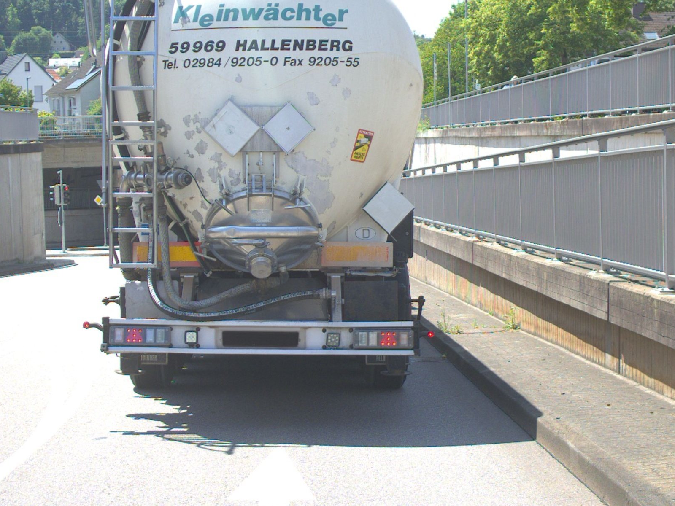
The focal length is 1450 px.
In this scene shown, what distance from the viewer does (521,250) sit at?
19.5 meters

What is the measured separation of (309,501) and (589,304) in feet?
21.3

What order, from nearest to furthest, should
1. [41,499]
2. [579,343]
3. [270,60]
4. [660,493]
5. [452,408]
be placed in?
[660,493] → [41,499] → [270,60] → [452,408] → [579,343]

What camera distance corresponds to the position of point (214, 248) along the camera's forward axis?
426 inches

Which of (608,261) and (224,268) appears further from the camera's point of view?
(608,261)

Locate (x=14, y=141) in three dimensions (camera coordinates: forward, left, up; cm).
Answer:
(4820, 1083, 370)

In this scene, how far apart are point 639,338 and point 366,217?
2773 mm

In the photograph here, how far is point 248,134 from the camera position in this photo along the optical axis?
10.4m

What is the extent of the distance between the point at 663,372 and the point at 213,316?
11.8 ft

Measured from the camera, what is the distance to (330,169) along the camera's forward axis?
10539 mm

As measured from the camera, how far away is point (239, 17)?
34.4 feet

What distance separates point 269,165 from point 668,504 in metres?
4.30

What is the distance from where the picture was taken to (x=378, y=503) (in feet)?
26.1

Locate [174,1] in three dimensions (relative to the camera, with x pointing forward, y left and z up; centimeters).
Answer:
(1066, 121, 185)

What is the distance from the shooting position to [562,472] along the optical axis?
349 inches

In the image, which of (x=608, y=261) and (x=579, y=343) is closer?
(x=608, y=261)

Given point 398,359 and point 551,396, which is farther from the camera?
point 551,396

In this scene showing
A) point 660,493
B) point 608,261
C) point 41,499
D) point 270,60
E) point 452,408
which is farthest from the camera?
point 608,261

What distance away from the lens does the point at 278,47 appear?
411 inches

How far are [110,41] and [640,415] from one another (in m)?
4.66

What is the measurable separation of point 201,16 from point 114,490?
3.82 metres

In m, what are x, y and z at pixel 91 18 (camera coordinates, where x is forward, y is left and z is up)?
(10.29, 1.76, 1.66)

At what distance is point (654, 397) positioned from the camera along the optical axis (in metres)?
11.2
